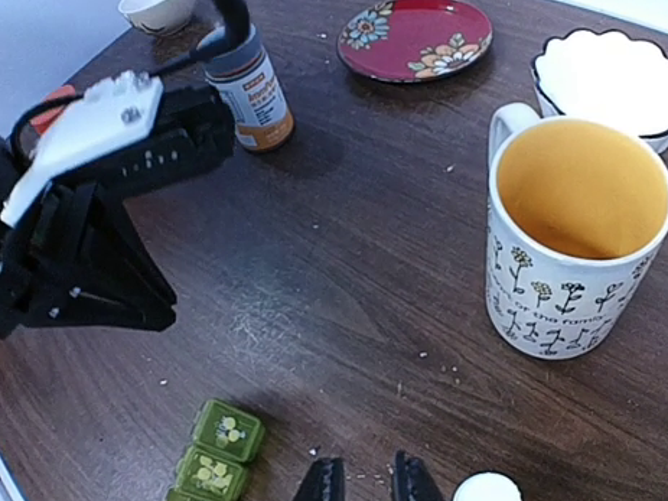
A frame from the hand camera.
(1) Please tell me the depth of the pill box at (211, 477) as seen from the camera. In inches, please. Return JSON.
Solution: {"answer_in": 11}
(2) Please tell me the depth of the spot at pixel (606, 85) as seen from the camera. In inches, please. Return JSON.
Solution: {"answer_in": 14}
(3) Please tell me the depth of the spot at pixel (517, 54) as seen from the camera. In inches, please. Return JSON.
Solution: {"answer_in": 17}
(4) Please tell me the depth of the spot at pixel (608, 360) as seen from the camera. In inches, please. Return JSON.
Solution: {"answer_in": 10}
(5) Please tell me the depth of the spot at pixel (126, 46) as seen from the camera. In inches, please. Return JSON.
Solution: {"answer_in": 25}
(6) Please tell me the depth of the spot at pixel (560, 147) as seen from the camera. In inches, please. Return JSON.
Solution: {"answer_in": 9}
(7) the depth at the spot at pixel (452, 186), in inches? Return JSON.
Solution: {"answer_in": 14}
(8) Estimate, in the real 3D scene, the distance from the spot at pixel (267, 201) to the pill box at (211, 477). In inches, please. Return JSON.
Solution: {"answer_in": 9}
